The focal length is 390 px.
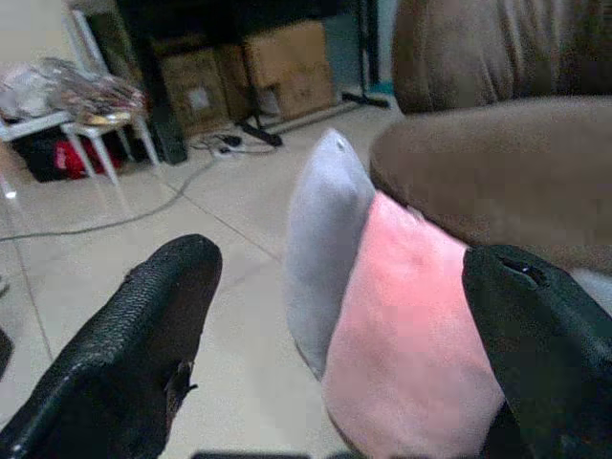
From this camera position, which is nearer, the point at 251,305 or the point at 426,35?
the point at 426,35

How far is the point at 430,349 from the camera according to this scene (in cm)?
42.7

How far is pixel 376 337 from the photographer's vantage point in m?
0.495

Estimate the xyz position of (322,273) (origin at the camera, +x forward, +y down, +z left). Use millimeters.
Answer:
(622, 72, -23)

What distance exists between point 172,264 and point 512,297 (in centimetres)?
7.0

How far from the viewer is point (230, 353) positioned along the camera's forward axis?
82.0 centimetres

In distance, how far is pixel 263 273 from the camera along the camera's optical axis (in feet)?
3.352

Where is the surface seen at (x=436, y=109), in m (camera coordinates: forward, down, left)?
(0.738, -0.226, -0.244)

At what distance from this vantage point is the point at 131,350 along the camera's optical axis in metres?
0.062

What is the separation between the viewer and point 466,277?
4.15 inches

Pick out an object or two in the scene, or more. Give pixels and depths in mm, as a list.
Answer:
- pink pillow (412, 324): 447 mm
- white rack (86, 124): 1522 mm

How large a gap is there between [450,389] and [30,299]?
3.732 ft

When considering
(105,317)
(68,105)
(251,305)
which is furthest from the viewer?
(68,105)

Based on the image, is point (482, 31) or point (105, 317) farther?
point (482, 31)

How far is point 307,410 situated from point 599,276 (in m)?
0.508

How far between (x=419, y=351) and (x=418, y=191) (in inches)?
8.53

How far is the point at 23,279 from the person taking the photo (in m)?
1.166

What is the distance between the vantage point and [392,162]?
610 mm
